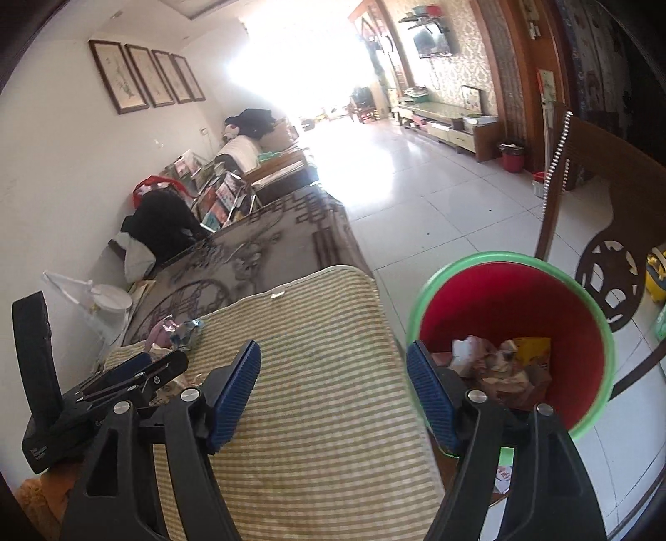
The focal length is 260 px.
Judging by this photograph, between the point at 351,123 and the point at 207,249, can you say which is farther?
the point at 351,123

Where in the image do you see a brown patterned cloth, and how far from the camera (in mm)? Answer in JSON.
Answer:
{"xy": [258, 246], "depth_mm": 602}

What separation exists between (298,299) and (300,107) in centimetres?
529.9

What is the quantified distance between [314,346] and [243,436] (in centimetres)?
16.2

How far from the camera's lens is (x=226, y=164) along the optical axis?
5.935 ft

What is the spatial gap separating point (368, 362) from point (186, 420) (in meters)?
0.258

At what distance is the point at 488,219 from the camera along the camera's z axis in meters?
1.425

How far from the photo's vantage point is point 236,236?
2.266ft

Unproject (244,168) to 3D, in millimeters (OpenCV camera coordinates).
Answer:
(-779, -986, 2005)

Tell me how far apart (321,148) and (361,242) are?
2.694 metres

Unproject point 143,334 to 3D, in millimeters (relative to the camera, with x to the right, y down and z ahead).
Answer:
(-516, 146, 546)

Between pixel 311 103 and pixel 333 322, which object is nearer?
pixel 333 322

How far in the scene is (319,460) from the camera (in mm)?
231

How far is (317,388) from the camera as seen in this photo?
0.972ft

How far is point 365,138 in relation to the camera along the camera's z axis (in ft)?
11.178

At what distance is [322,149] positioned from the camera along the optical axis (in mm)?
3643

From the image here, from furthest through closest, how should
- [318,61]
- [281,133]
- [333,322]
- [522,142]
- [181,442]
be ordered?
[318,61]
[281,133]
[522,142]
[333,322]
[181,442]

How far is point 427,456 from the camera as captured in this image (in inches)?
7.79

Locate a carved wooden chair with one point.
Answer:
(615, 207)
